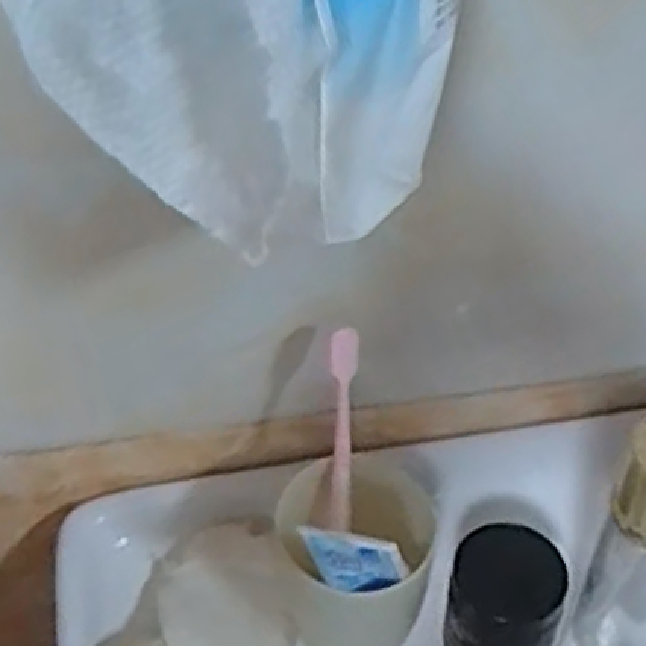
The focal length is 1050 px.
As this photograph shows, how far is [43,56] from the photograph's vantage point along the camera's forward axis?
0.274 meters

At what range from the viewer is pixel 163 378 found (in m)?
0.563

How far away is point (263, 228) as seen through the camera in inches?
11.43

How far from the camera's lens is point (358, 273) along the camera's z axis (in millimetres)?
534

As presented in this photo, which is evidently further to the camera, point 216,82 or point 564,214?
point 564,214

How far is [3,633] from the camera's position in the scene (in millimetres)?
716

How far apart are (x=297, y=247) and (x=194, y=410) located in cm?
12.5

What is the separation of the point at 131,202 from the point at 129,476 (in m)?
0.201

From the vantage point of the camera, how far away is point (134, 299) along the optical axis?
1.713 feet

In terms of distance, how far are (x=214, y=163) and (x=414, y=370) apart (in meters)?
0.317

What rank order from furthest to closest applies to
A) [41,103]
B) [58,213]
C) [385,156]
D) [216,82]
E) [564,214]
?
[564,214], [58,213], [41,103], [385,156], [216,82]

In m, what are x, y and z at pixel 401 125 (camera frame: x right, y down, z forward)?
(0.024, -0.060, 0.316)

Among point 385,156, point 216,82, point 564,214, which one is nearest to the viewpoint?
point 216,82

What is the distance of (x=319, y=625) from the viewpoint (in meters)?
0.585

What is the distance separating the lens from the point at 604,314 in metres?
0.581

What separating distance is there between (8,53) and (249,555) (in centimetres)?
32.1

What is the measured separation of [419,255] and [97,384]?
0.183 m

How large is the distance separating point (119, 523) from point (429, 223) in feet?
0.811

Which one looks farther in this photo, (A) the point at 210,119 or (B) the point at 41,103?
(B) the point at 41,103

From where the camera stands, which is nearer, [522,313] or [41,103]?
[41,103]

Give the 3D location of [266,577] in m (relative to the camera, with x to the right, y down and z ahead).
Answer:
(-0.032, 0.141, 0.596)

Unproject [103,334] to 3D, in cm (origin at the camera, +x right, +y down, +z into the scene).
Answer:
(-11.2, 0.5, 53.5)

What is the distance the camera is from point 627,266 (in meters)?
0.555
